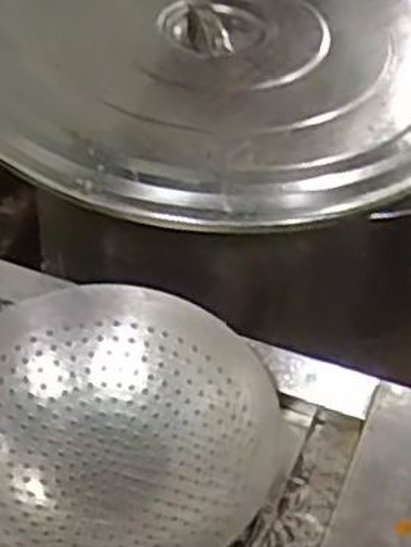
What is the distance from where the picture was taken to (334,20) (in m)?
1.038

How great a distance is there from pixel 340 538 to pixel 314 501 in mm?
74

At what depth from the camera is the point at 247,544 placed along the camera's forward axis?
28.86 inches

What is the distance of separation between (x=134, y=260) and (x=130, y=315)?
179 millimetres

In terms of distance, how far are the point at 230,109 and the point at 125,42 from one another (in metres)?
0.172

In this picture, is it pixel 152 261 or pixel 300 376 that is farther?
pixel 152 261

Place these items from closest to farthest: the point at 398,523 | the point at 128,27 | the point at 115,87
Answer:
1. the point at 398,523
2. the point at 115,87
3. the point at 128,27

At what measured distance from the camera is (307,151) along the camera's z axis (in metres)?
0.847

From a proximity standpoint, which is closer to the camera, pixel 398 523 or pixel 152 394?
pixel 398 523

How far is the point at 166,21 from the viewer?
0.991m

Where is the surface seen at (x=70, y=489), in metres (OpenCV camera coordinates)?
(-0.121, 0.194, 0.755)

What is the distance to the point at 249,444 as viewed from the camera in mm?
751

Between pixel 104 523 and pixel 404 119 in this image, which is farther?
pixel 404 119

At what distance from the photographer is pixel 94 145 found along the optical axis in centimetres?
84.6

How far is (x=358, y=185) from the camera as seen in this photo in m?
0.842

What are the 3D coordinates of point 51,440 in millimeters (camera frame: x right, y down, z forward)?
(-143, 155, 783)

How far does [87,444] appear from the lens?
79.0 cm

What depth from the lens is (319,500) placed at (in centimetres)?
77.2

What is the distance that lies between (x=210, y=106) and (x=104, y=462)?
0.366 metres

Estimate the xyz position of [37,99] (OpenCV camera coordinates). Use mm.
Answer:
(-177, -183, 922)

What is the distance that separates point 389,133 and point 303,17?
0.737 ft

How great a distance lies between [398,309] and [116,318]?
37.5 cm

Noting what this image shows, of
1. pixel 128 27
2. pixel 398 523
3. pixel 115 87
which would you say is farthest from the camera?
pixel 128 27
